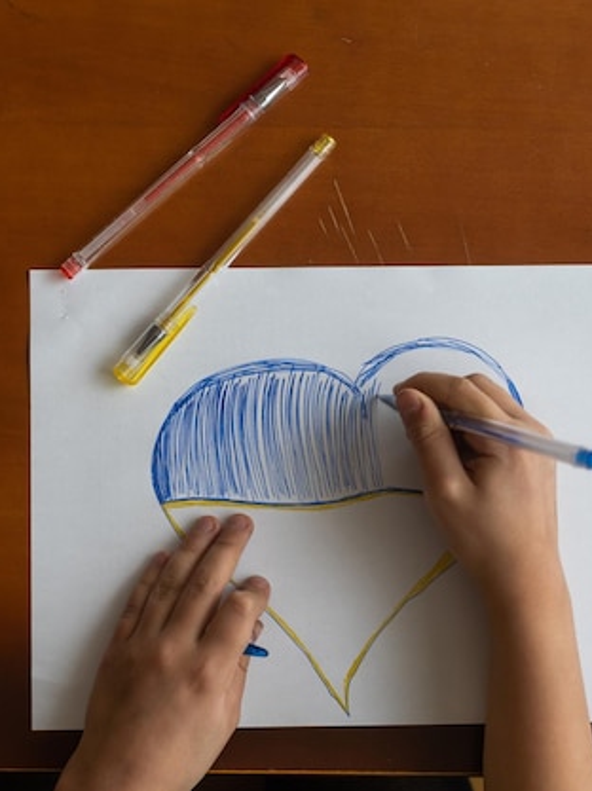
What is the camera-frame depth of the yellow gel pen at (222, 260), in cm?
53.3
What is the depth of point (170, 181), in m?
0.54
